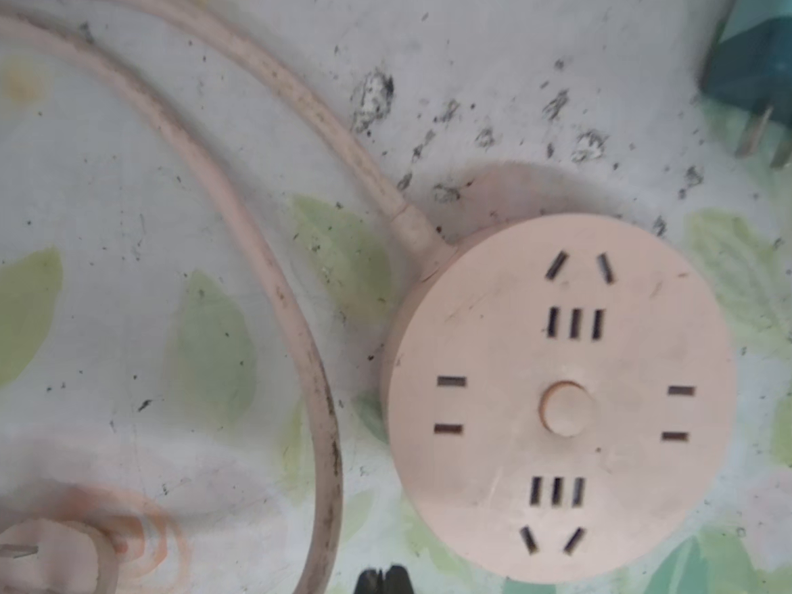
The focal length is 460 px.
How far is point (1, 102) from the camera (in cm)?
13.2
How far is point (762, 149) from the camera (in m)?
0.151
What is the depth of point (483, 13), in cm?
13.8
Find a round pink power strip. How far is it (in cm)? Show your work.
Location: (561, 359)
Edges: (534, 218), (590, 576)
Span in pixels = √((590 − 534)² + (576 − 218)²) = 362 px
Actual span ≈ 10.1 cm
Depth = focal length × actual span / span in pixels = 460 × 10.1 / 362 = 12.8 cm
